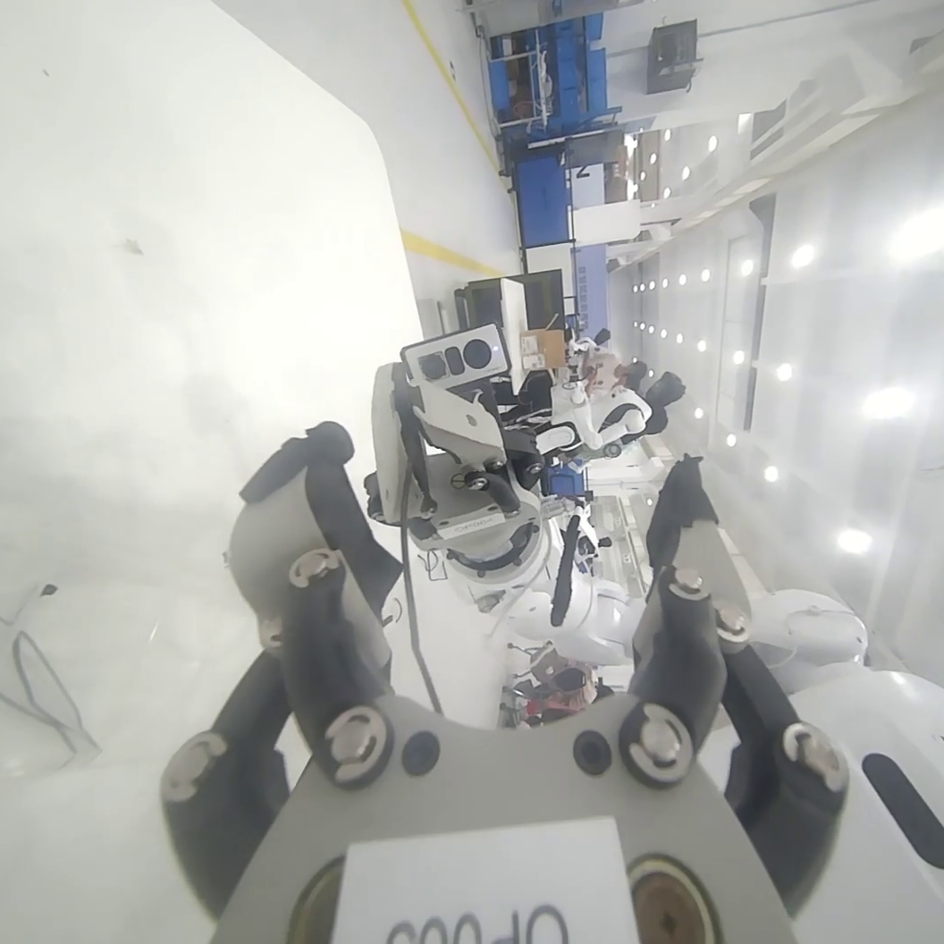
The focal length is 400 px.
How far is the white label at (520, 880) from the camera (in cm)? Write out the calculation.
Physical size: about 3.4 cm
Edges: (343, 880), (627, 880)
Apparent size = 627 - 343 = 284 px
Distance = focal length * physical size / apparent size = 400 * 3.4 / 284 = 4.8 cm
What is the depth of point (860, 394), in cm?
406.4
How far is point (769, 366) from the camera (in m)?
5.132
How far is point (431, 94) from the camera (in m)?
2.892
